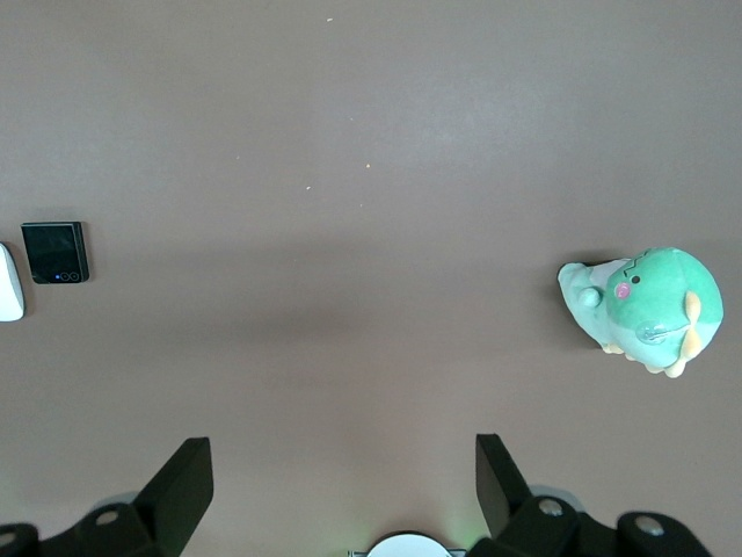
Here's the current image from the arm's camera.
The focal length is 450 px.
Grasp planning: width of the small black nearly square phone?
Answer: For the small black nearly square phone, the width is 80 mm.
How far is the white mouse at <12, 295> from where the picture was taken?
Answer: The distance between the lens and the white mouse at <12, 295> is 620 mm.
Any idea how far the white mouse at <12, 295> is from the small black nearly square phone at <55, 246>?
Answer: The small black nearly square phone at <55, 246> lies at a distance from the white mouse at <12, 295> of about 100 mm.
